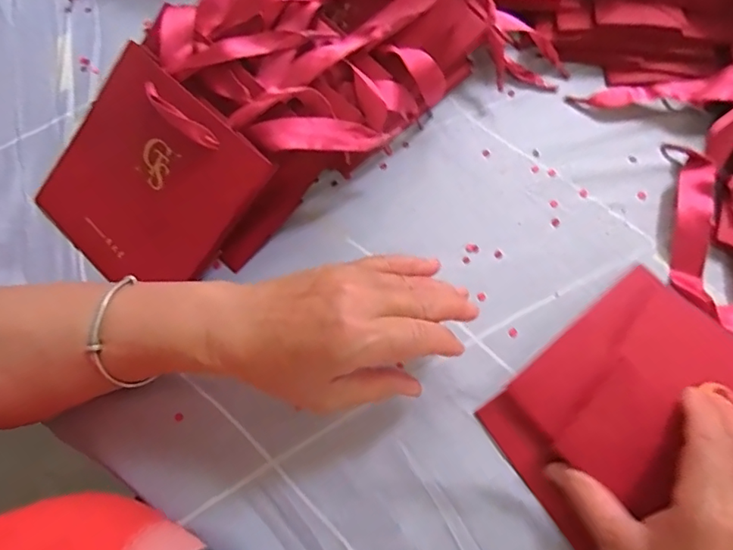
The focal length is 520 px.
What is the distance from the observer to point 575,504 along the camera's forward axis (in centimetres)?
29.7

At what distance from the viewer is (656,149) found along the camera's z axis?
1.370 ft

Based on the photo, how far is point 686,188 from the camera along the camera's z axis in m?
0.394

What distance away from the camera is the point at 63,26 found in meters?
0.437

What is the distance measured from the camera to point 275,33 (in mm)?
346

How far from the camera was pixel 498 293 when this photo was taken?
37.0cm

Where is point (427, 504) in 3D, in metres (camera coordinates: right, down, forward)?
(0.037, 0.139, 0.318)

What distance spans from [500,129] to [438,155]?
0.183ft

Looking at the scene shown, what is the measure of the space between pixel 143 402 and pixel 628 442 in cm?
29.3

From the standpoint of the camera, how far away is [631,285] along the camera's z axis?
367 mm

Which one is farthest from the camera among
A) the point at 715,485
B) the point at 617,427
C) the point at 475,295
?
the point at 475,295

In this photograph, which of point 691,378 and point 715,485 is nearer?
point 715,485

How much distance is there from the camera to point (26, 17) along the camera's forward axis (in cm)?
44.1

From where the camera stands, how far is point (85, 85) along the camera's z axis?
417 millimetres

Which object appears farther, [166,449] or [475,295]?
[475,295]

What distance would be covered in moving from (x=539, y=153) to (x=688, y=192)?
0.352 ft

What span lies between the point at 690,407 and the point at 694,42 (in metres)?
0.303

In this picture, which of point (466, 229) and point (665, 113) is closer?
point (466, 229)

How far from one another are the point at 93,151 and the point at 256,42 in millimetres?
135

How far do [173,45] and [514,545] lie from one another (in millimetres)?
381

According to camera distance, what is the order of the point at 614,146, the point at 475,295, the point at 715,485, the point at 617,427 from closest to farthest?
the point at 715,485, the point at 617,427, the point at 475,295, the point at 614,146

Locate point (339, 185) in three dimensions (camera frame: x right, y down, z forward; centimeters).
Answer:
(-2.1, -6.7, 39.2)

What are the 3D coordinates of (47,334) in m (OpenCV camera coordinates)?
(-0.174, 0.032, 0.276)
